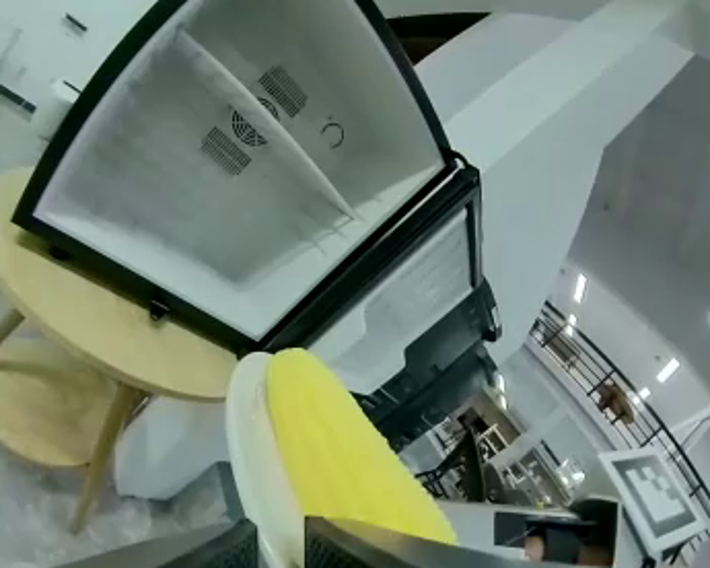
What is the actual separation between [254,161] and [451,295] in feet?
1.68

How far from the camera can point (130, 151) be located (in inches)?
16.95

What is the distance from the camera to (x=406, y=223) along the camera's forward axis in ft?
1.65

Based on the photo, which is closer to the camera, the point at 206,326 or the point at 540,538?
the point at 540,538

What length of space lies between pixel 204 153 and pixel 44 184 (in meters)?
0.29

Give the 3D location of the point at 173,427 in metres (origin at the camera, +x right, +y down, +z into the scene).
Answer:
(-0.476, 0.369, 0.671)

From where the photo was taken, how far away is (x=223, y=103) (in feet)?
1.57

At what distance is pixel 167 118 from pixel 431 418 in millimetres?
2020

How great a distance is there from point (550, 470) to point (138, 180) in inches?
240.20

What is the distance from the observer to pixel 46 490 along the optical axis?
0.44 m

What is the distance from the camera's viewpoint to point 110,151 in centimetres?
41.0

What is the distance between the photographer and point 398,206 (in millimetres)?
507

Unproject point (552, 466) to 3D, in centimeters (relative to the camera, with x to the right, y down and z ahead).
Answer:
(339.9, 267.1, 434.5)

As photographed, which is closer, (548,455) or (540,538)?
(540,538)

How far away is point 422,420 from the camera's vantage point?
73.94 inches

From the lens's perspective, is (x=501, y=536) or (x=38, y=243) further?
(x=38, y=243)

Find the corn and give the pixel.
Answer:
(344, 453)

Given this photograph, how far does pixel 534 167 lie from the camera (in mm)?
748
